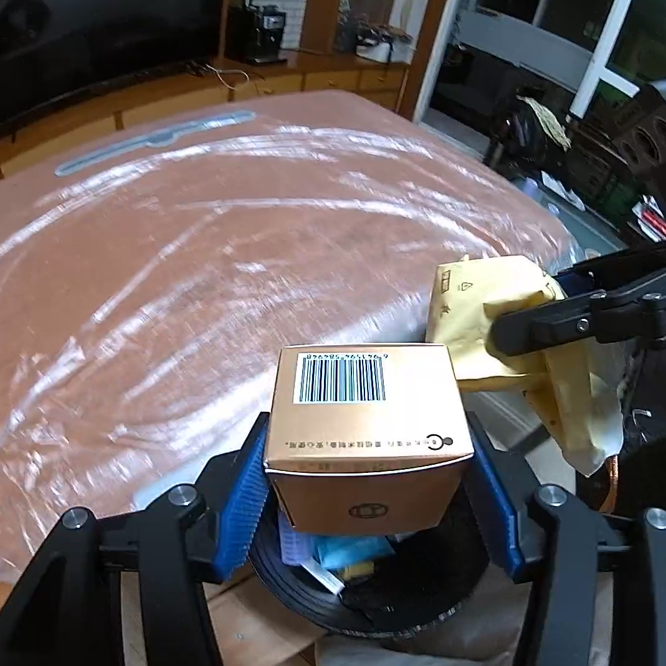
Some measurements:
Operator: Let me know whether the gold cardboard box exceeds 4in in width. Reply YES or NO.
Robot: NO.
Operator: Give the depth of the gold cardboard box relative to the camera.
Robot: 3.8in.
